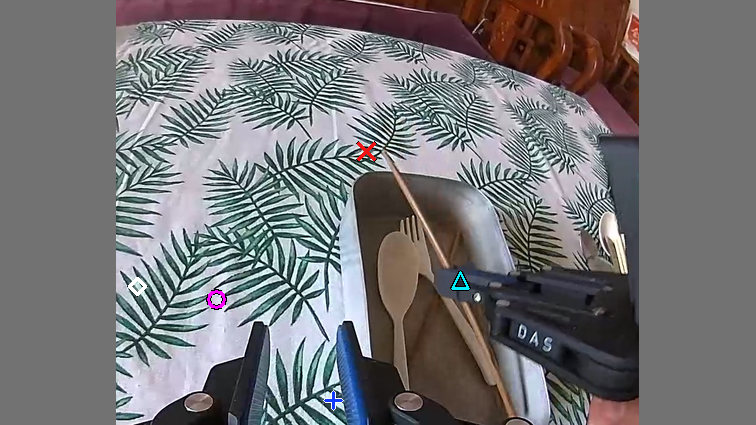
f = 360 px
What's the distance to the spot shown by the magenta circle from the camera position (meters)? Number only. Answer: 0.231
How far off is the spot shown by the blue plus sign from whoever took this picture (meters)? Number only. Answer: 0.213
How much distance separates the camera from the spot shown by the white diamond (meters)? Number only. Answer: 0.215
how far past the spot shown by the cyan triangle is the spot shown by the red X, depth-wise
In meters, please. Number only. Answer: 0.154
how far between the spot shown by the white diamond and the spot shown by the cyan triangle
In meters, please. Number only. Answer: 0.222
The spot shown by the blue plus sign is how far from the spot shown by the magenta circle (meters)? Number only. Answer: 0.107
